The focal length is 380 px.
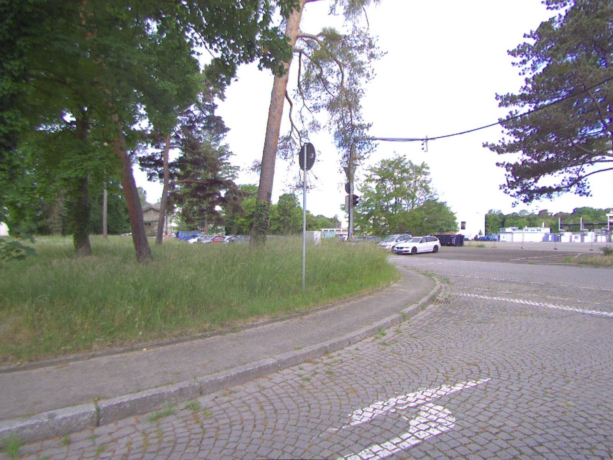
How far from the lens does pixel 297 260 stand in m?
8.32

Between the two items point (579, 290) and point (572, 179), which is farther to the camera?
point (572, 179)

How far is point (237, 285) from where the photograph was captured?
7705 millimetres

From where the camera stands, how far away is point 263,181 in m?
14.4

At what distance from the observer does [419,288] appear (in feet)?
34.1

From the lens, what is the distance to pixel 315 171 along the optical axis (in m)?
16.4

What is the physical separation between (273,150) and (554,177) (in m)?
24.0

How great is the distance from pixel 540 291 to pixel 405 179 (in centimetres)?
3085

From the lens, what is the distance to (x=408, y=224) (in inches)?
1616

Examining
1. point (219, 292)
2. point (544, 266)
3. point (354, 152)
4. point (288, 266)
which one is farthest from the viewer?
point (544, 266)

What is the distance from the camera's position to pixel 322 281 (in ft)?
28.6

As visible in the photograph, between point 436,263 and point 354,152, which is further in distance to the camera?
point 436,263

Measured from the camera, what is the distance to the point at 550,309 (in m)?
7.82

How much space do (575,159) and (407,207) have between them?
16.2m

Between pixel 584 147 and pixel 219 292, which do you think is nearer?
pixel 219 292

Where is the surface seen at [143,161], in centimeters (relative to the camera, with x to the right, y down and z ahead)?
(-1308, -531, 3001)

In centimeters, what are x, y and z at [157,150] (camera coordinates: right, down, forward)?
(-1163, -594, 2917)

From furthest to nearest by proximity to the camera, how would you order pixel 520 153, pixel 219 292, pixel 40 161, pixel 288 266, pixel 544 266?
pixel 520 153 → pixel 544 266 → pixel 40 161 → pixel 288 266 → pixel 219 292

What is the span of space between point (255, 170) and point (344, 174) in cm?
378

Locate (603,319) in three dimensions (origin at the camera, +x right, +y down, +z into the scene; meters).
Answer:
(5.34, 1.55, 6.91)

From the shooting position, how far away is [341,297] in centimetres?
831

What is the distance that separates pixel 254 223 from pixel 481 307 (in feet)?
28.1

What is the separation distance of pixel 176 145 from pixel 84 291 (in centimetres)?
2418
